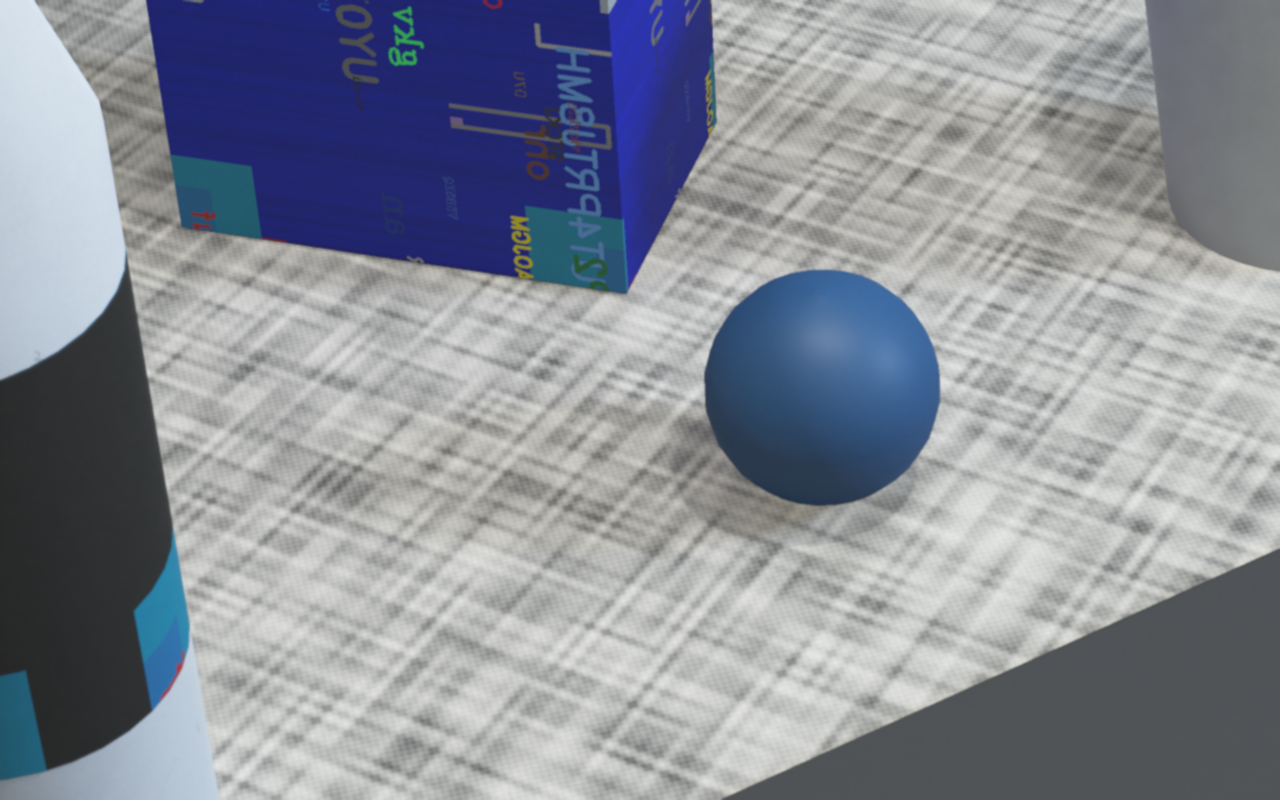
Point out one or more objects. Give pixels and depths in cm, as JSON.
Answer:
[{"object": "ball", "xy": [822, 387], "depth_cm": 63.3}]

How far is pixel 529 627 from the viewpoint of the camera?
639 mm

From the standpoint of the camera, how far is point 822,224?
0.730 meters

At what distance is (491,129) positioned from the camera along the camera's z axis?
699mm

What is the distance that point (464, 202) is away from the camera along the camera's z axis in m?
0.712

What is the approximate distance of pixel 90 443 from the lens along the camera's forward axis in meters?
0.532

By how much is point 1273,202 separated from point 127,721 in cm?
25.8

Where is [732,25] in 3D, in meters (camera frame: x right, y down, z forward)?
(0.020, -0.082, 0.790)

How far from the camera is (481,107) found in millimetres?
696

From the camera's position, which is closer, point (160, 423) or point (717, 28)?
point (160, 423)

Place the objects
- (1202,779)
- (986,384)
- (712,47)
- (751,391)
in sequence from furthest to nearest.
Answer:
(712,47) → (986,384) → (751,391) → (1202,779)

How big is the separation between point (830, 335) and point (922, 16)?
6.81 inches

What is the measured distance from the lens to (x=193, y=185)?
0.732 m

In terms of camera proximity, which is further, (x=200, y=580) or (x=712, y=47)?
(x=712, y=47)

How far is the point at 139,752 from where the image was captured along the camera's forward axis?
1.868ft

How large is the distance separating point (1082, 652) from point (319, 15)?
198 mm

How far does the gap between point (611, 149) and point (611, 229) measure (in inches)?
0.75

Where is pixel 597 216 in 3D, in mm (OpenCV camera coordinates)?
(-8, -36, 704)
